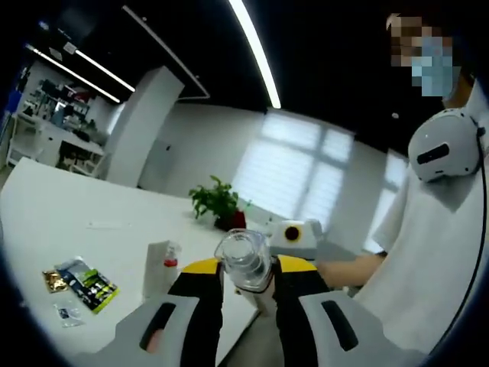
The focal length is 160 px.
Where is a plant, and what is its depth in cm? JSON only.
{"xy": [216, 199], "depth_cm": 110.7}
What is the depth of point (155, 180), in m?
3.216
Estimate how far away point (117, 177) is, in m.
2.239
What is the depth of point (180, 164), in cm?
311.5
